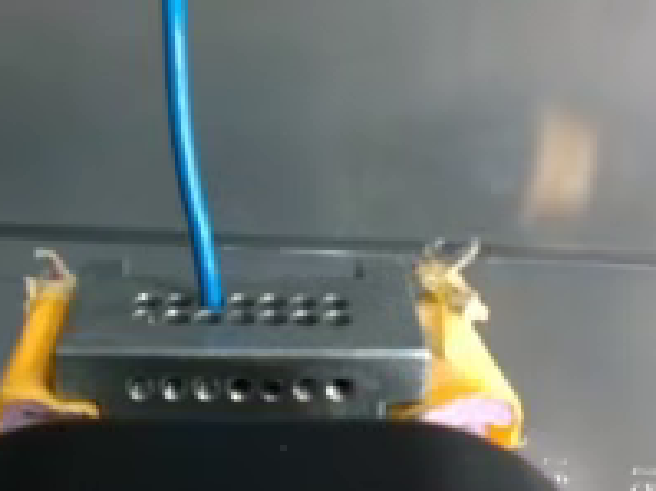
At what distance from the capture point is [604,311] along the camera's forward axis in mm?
233

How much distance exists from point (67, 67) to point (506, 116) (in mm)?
111

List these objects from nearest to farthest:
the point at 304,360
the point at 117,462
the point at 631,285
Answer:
the point at 117,462, the point at 304,360, the point at 631,285

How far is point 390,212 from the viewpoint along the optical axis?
0.242 m

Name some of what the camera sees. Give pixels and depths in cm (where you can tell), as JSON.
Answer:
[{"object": "small grey connector", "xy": [232, 347], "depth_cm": 10.7}, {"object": "perforated table", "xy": [614, 100], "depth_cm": 22.3}, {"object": "blue cable", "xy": [179, 100]}]

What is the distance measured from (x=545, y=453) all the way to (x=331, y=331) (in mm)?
147

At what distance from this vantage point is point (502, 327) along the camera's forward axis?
0.789ft

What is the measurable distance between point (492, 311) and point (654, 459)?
5.0 centimetres

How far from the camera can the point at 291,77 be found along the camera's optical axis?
241 mm

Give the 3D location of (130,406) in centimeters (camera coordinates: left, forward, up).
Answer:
(2.2, 11.0, -1.8)

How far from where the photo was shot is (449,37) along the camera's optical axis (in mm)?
230

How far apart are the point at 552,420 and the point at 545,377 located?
1.1 centimetres

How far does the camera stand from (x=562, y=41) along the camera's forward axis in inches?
8.81

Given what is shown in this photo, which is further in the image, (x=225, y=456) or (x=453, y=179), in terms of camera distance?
(x=453, y=179)

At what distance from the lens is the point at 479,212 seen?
236mm

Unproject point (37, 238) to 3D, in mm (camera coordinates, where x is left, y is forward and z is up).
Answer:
(80, 268, 2)

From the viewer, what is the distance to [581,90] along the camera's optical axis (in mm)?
225

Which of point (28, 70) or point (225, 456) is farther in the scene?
point (28, 70)
